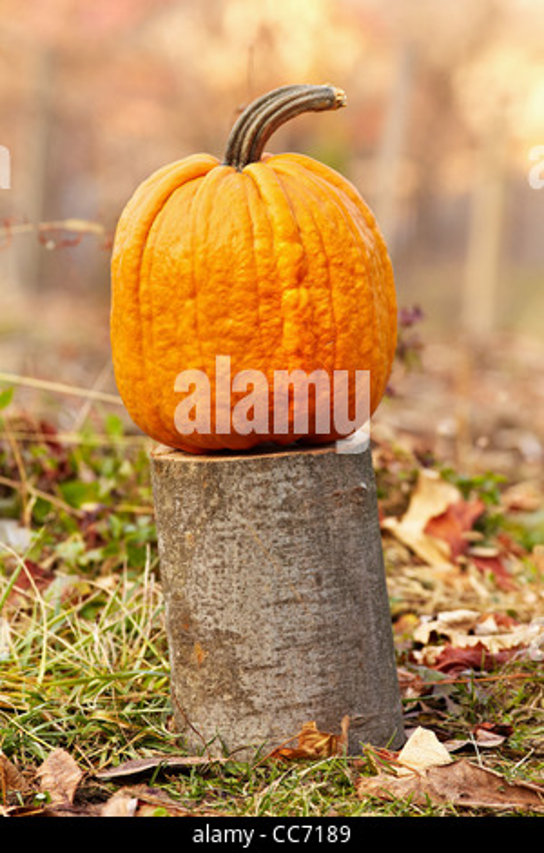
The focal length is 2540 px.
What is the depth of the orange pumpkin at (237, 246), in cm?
194.9
